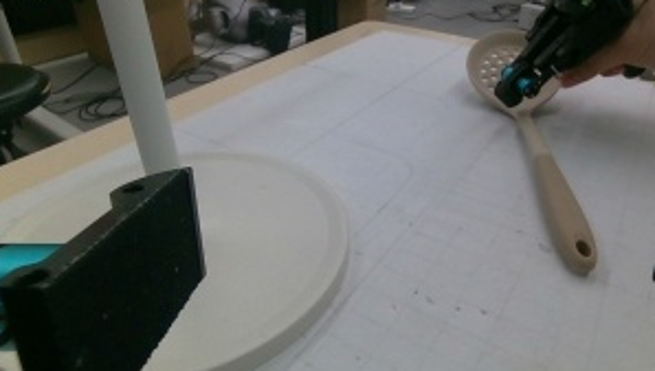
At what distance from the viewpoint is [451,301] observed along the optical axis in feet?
0.905

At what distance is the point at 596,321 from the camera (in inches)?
10.21

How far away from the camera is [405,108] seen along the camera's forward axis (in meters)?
0.516

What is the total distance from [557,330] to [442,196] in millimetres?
140

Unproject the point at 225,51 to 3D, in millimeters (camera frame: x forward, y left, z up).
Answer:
(2706, 562, 751)

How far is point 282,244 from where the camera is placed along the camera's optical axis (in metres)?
0.302

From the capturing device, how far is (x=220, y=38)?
2.863 m

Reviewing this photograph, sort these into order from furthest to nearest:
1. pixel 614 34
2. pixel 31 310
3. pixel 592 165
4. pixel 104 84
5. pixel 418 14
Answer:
1. pixel 418 14
2. pixel 104 84
3. pixel 592 165
4. pixel 614 34
5. pixel 31 310

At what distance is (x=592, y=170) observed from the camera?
0.399 meters

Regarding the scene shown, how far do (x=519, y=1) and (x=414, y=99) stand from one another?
372.4cm

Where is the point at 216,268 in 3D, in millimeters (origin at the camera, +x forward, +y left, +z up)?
(286, 63, -48)

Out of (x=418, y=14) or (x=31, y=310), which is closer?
(x=31, y=310)

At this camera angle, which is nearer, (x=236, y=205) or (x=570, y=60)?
(x=236, y=205)

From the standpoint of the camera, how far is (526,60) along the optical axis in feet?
1.368

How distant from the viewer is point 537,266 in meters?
0.299

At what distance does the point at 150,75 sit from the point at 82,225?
0.130 m

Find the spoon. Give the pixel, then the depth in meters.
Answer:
(552, 196), 0.338 meters

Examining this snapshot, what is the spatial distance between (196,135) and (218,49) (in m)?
2.455
